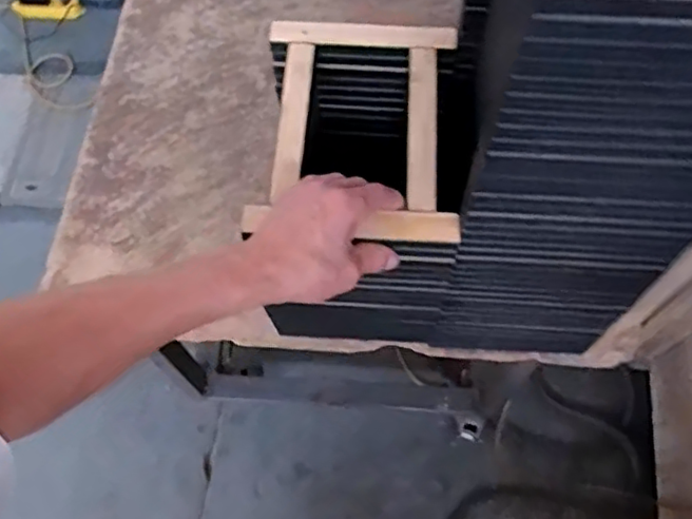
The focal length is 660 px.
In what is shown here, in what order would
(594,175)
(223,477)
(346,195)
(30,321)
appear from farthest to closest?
(223,477) > (346,195) > (594,175) > (30,321)

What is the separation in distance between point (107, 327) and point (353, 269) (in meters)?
0.185

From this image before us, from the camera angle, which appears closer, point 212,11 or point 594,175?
point 594,175

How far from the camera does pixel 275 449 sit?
141.0 cm

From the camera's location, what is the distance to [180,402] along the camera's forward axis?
57.94 inches

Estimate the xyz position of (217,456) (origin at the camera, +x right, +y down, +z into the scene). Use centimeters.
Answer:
(-27.9, 42.9, 143.4)

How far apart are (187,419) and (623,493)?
37.82 inches

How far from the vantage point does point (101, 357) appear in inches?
16.41

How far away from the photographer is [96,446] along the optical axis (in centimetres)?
141.2

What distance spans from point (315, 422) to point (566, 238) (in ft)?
3.264

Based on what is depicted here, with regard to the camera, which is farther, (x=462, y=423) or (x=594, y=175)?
(x=462, y=423)

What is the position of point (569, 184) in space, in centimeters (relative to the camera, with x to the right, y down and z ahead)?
(15.4, -5.2, 45.5)

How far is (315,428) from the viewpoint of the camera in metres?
1.422

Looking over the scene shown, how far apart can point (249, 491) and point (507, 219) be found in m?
1.085

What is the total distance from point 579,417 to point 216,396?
79.9 cm

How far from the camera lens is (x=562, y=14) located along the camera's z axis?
306mm

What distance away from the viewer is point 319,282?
0.497 m

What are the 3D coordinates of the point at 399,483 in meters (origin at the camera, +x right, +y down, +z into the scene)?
(0.114, 0.480, 1.410)

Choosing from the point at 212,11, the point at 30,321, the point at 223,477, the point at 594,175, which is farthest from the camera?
the point at 223,477

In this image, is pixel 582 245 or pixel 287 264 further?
pixel 582 245

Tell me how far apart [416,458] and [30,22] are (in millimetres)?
1872

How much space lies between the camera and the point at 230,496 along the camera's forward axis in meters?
1.391

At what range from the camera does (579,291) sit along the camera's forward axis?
0.630 m
